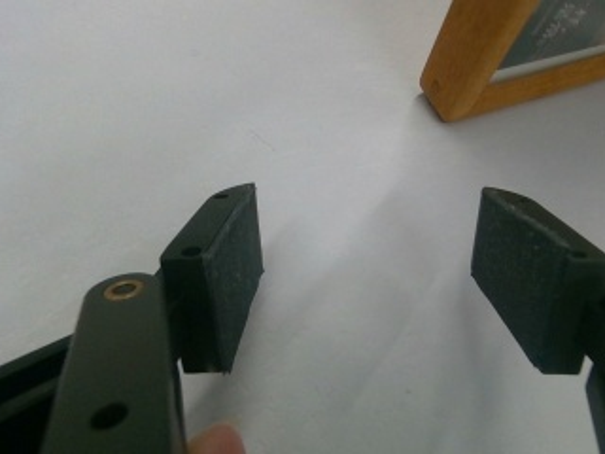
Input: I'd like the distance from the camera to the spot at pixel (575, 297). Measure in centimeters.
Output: 6.4 cm.
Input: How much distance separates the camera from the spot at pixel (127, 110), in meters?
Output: 0.141 m.
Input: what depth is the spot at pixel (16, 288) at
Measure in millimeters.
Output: 111 mm.
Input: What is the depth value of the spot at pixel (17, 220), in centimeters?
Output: 12.0 cm.
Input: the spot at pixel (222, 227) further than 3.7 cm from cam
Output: Yes.
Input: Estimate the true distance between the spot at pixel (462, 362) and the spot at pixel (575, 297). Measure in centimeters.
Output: 5.2 cm.
